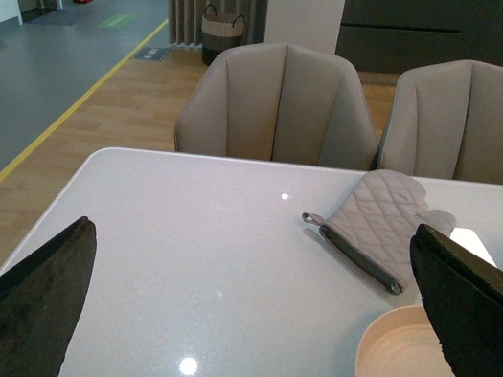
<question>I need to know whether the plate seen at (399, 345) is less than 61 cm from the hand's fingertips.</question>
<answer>Yes.</answer>
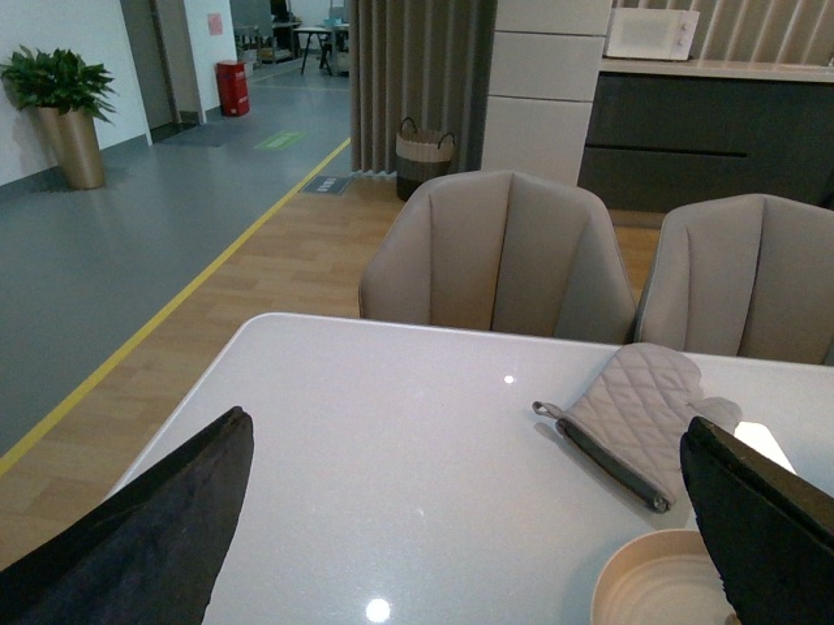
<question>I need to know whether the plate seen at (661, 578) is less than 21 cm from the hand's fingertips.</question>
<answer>No.</answer>
